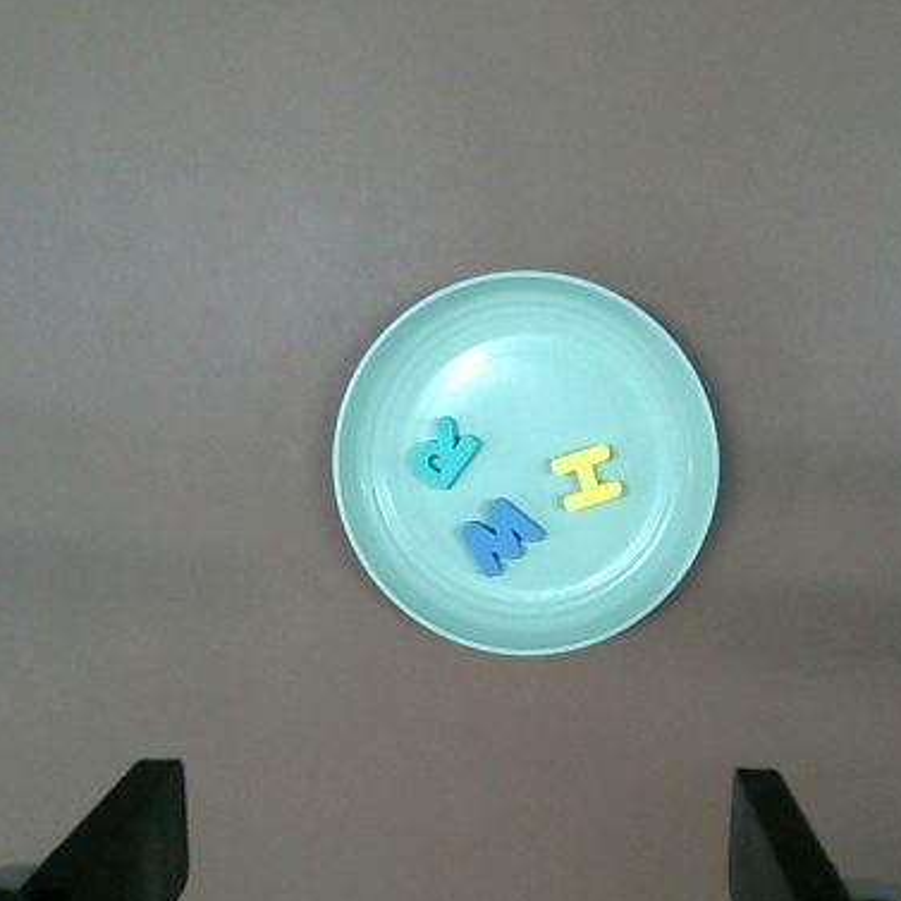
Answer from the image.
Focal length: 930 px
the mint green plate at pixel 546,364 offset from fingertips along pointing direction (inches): 13
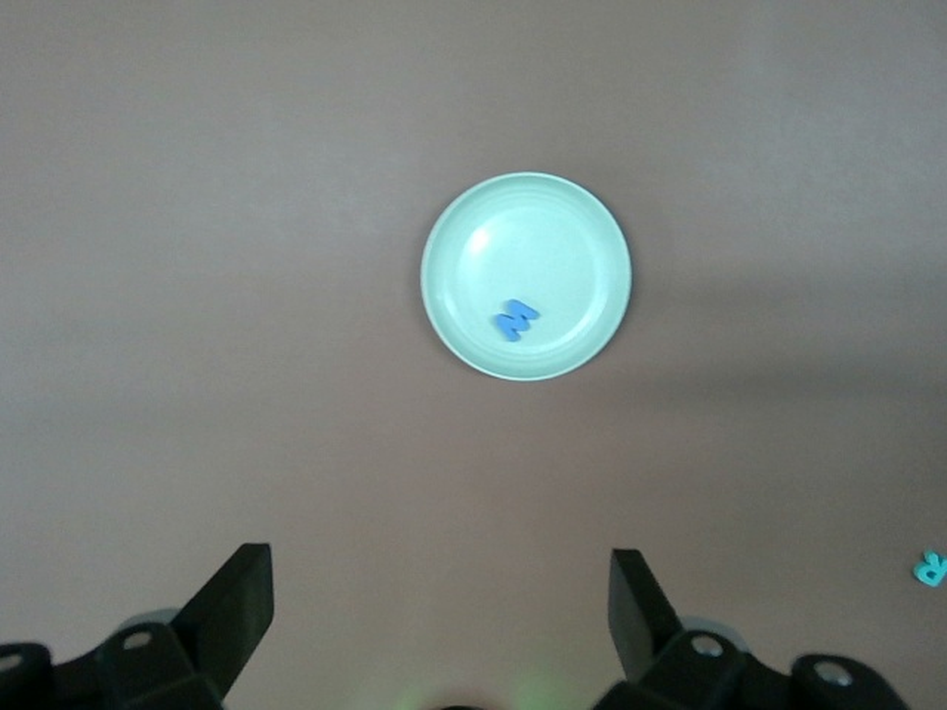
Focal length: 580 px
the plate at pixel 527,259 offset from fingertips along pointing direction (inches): 16
